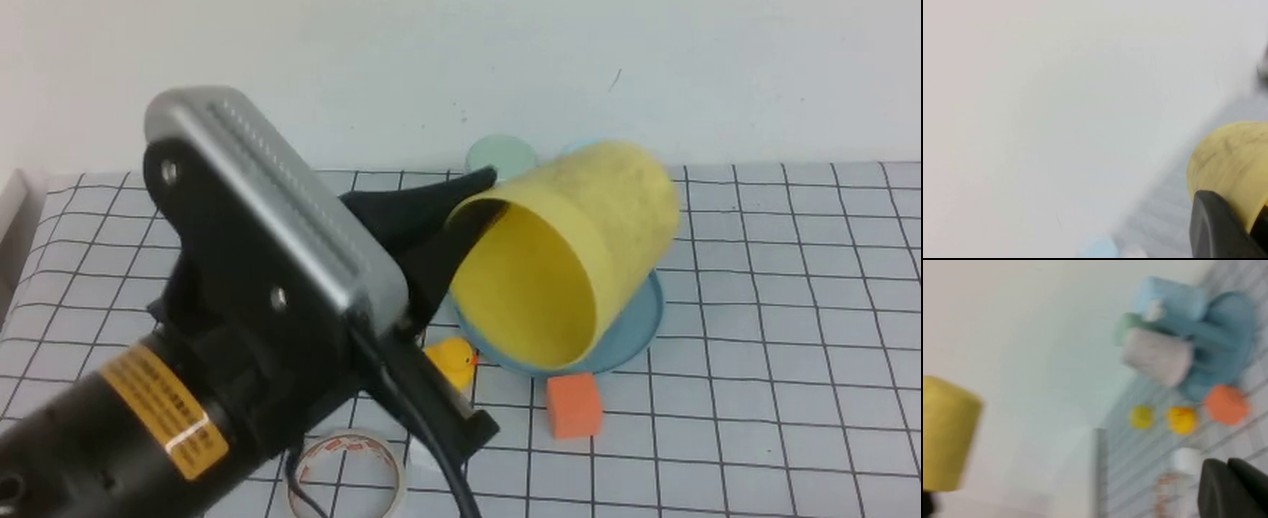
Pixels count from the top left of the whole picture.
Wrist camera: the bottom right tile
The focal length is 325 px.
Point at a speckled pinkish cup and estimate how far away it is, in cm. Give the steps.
Position in the image: (1157, 357)
Opposite edges: (1123, 344), (1189, 368)
Size in pixels = √((1189 - 1123)² + (368 - 344)²) = 70 px
Actual size ≈ 9.4 cm
Distance from the camera = focal length × actual size / size in pixels = 325 × 9.4 / 70 = 43.6 cm
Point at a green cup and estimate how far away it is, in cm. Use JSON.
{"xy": [1130, 327], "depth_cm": 45.8}
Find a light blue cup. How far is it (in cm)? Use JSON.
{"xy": [1167, 298], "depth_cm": 41.0}
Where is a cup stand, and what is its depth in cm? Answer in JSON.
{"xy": [1227, 340], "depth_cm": 40.8}
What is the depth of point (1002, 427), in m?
1.002
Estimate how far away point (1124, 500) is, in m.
0.633
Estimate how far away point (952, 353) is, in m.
0.755
